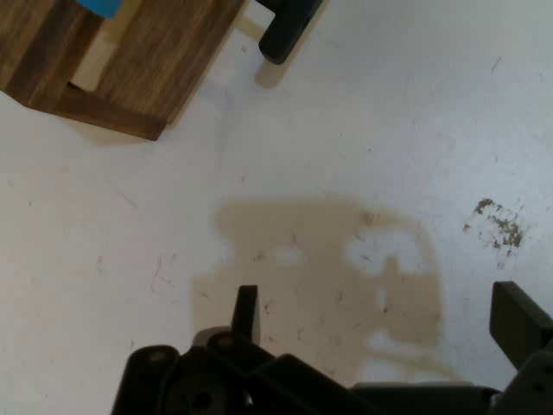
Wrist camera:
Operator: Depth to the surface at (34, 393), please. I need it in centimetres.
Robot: 38.9 centimetres
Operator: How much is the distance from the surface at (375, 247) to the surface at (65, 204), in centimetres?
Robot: 22.4 centimetres
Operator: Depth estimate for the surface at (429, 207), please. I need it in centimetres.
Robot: 33.6 centimetres
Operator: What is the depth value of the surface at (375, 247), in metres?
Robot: 0.342 metres
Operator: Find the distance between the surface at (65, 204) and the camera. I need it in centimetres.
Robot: 38.3 centimetres
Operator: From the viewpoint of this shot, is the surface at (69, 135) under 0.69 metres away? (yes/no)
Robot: Yes
